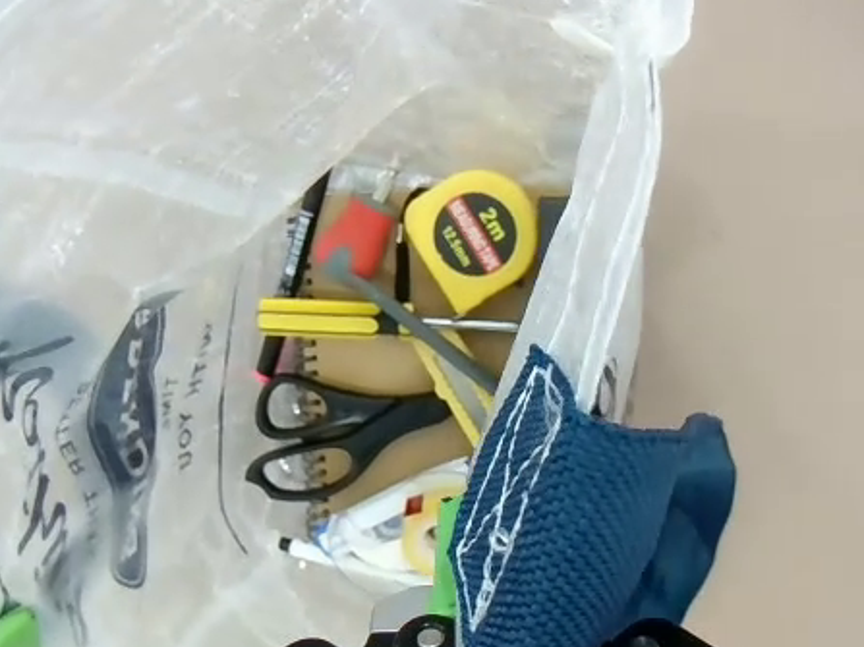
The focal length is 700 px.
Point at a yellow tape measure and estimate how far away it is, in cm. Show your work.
Position in the image: (472, 226)
Opposite edges: (444, 179), (511, 283)
Size in the image = √((511 - 444)² + (283 - 179)²) = 124 px
Physical size ≈ 6.3 cm
Depth = focal length × physical size / size in the image = 700 × 6.3 / 124 = 35.6 cm
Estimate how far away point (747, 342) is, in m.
0.35
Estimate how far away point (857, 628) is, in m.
0.39
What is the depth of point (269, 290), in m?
0.37
